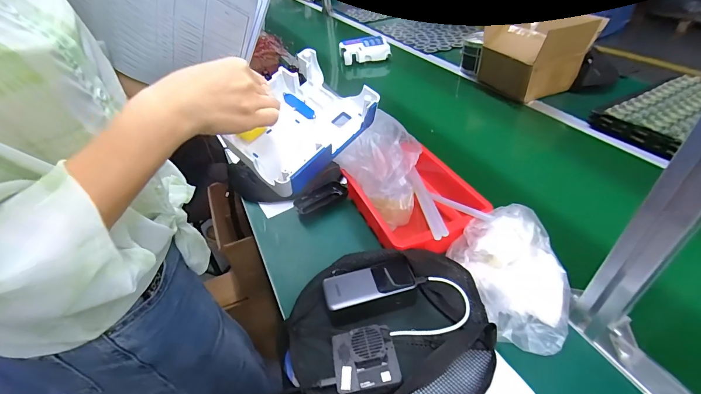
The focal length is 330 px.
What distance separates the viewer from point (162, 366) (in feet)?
1.468

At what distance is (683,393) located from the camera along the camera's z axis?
0.382 metres

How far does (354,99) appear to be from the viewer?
487mm

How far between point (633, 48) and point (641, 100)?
1.860 ft

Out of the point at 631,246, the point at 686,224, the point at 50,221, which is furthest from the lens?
the point at 631,246

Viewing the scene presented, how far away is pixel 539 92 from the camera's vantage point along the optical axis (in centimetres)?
92.7

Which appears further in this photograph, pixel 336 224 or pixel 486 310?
pixel 336 224

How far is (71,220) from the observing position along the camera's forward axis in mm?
253

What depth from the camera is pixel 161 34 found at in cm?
38.4

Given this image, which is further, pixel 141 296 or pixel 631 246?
pixel 141 296

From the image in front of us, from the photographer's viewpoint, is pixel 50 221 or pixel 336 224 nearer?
pixel 50 221

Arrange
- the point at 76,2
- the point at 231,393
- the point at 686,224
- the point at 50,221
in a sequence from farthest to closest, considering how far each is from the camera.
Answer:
the point at 231,393, the point at 76,2, the point at 686,224, the point at 50,221

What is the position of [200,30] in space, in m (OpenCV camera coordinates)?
(-0.166, -0.186, 0.370)

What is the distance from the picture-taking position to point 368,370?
0.400 meters

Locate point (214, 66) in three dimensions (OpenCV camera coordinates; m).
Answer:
(-0.124, -0.119, 0.302)

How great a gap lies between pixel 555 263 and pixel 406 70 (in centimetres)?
98.5

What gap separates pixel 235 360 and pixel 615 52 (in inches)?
61.55

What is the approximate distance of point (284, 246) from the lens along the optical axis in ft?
2.019

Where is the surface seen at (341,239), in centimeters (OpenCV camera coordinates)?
(-1.7, 8.2, 63.0)

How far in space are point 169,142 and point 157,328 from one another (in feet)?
0.898

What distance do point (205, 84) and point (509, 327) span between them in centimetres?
46.8

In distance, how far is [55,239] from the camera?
0.806 ft

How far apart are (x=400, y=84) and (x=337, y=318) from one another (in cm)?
104.3
